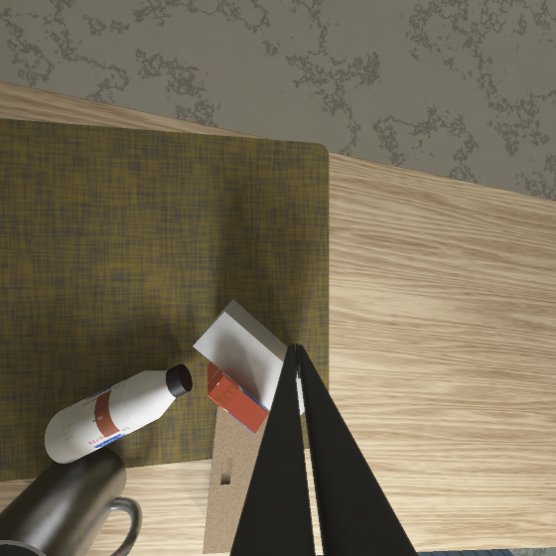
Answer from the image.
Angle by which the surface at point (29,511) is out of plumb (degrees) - 0°
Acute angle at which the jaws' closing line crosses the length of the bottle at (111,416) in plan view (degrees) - 23°
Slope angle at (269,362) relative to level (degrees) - 0°
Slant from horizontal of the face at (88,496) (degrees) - 90°
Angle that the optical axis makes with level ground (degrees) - 83°
